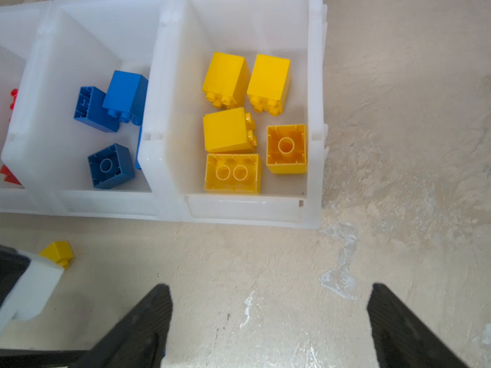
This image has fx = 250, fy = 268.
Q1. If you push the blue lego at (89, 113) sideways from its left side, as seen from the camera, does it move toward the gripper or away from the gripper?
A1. toward the gripper

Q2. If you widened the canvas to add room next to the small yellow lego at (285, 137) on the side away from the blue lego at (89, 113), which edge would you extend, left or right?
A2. right

